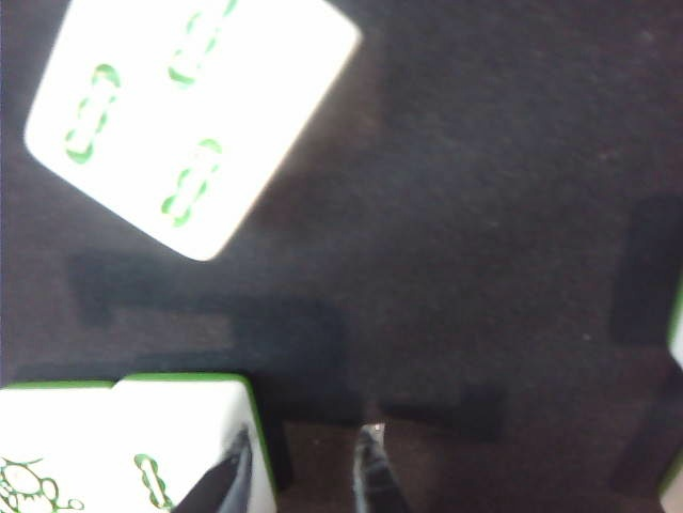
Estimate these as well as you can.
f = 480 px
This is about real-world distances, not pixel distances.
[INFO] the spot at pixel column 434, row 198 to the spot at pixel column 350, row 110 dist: 23mm
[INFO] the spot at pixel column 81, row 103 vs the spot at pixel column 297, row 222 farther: the spot at pixel column 297, row 222
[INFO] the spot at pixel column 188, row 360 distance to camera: 116mm
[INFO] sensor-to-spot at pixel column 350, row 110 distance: 88mm
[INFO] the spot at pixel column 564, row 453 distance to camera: 116mm
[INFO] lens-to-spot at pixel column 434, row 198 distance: 93mm
